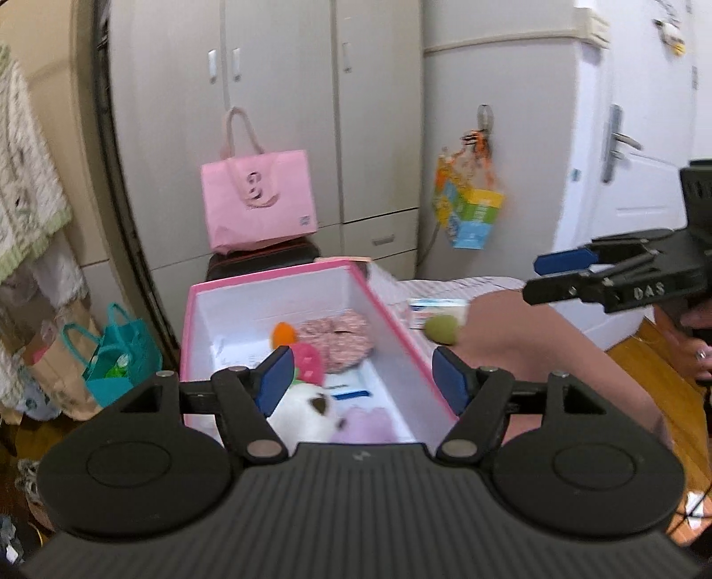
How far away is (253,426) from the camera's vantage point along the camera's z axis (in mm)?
69

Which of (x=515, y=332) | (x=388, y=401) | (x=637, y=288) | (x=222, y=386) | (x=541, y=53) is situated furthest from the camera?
(x=541, y=53)

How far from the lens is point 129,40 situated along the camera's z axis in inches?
23.29

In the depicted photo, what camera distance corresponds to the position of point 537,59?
2.062 ft

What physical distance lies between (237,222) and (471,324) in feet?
2.284

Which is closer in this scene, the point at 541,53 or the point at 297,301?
the point at 297,301

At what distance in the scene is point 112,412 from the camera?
0.197 ft

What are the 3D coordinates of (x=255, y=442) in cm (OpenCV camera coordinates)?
(-2.2, 3.6, 6.2)

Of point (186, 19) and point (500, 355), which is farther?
point (186, 19)

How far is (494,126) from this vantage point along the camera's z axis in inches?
34.07

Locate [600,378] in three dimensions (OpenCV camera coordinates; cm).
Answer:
(35.0, 15.0, 36.9)

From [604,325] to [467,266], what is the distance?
0.670 meters

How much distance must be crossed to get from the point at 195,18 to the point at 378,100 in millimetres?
687

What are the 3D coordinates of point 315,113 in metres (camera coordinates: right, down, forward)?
(-0.141, -0.522, 0.981)

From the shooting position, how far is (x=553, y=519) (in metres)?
0.037

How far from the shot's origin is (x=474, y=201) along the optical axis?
870 millimetres

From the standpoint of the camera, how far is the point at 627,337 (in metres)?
1.269

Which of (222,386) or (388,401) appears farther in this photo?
(388,401)

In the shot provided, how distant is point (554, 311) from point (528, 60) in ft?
2.150

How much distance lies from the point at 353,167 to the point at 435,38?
60.5 cm

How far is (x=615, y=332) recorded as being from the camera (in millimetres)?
1173

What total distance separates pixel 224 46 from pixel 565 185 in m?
1.011

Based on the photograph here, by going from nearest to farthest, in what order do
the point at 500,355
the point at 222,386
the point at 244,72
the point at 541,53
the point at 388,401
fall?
1. the point at 222,386
2. the point at 388,401
3. the point at 500,355
4. the point at 541,53
5. the point at 244,72
